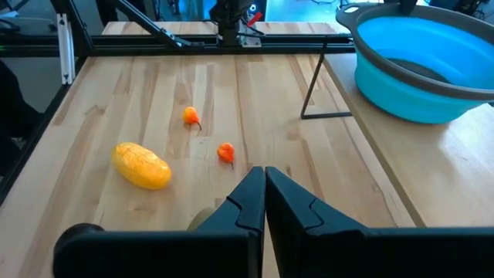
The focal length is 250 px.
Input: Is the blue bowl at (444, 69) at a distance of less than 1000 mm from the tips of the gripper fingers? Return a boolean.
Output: true
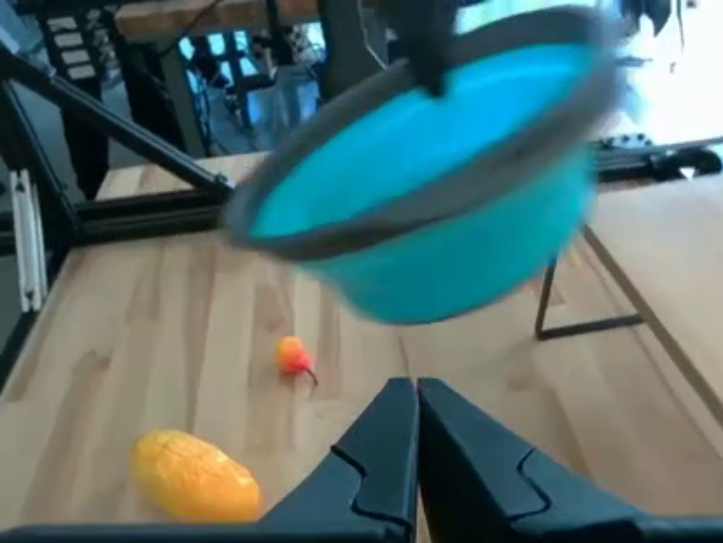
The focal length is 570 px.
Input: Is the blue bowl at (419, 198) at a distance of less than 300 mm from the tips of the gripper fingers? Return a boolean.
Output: true
